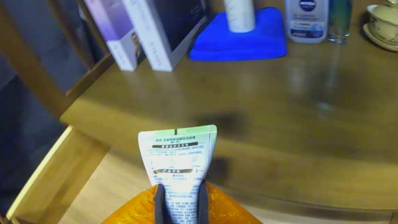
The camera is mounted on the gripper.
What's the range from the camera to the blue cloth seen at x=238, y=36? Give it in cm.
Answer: 30.9 centimeters
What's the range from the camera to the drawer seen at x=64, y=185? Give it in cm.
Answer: 29.6 centimeters
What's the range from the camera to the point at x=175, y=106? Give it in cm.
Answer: 26.8 centimeters
